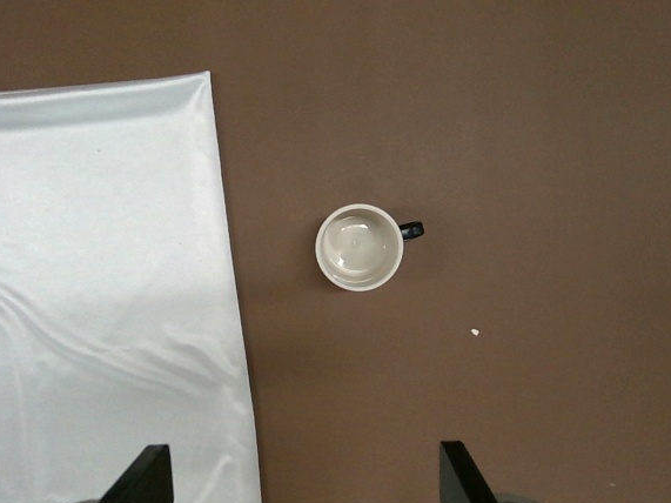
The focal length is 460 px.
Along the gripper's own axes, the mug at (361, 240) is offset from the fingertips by 4.6cm to the right, 6.6cm up and 41.6cm forward.
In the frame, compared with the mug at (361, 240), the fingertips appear lower.
